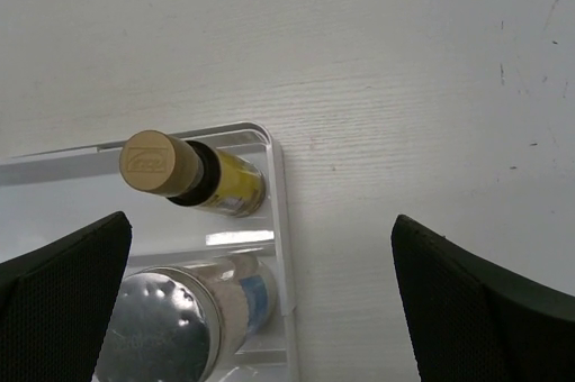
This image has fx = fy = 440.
Relative to the jaws, the side-to-side position of the tray located at column 1, row 217 is 23.5cm to the left.
Looking down the gripper's axis, the fingertips are behind the tray located at column 1, row 217 by 12.9cm.
